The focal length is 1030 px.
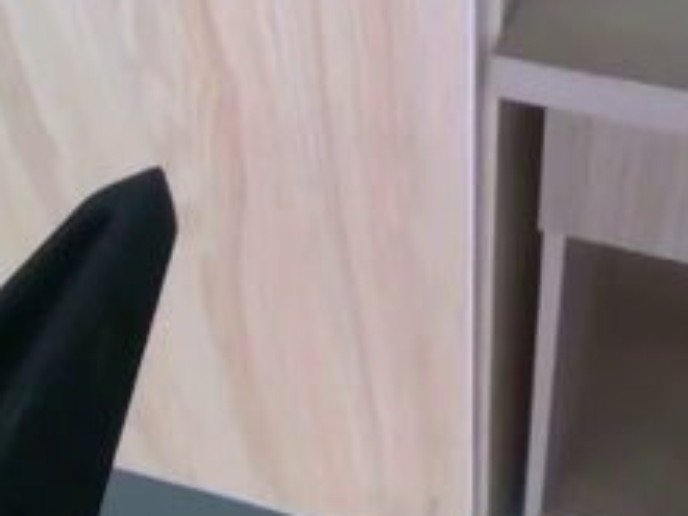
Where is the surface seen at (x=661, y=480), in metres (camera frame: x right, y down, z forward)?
(0.309, 0.216, 0.960)

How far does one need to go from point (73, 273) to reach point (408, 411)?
27.88 inches

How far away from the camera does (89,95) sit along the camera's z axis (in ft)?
2.164

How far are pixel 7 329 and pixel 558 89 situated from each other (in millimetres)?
450

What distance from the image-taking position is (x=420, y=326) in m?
0.718

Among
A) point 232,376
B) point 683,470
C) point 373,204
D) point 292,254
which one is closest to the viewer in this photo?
point 373,204

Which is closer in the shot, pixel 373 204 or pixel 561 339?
pixel 373 204

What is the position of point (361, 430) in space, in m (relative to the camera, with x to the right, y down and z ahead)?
(0.018, 0.144, 0.852)

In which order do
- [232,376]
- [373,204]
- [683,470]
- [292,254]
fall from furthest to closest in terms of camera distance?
[683,470] > [232,376] > [292,254] > [373,204]

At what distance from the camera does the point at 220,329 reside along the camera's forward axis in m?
0.813

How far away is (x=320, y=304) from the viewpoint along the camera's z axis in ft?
2.428

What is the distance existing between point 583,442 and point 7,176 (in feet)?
1.895

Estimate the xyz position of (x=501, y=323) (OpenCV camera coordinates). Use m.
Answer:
(0.116, 0.049, 0.727)

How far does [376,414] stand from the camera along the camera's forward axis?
82.7 centimetres

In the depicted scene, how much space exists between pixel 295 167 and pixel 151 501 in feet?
1.985

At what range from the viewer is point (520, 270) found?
2.336ft

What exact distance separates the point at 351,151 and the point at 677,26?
0.659ft

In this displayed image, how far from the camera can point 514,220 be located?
0.656 meters

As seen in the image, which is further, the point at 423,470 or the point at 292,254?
the point at 423,470

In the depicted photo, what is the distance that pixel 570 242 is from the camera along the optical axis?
0.661 m

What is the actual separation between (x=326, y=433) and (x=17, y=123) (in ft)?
1.168

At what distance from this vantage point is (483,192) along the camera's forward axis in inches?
23.67

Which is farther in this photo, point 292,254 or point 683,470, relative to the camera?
point 683,470
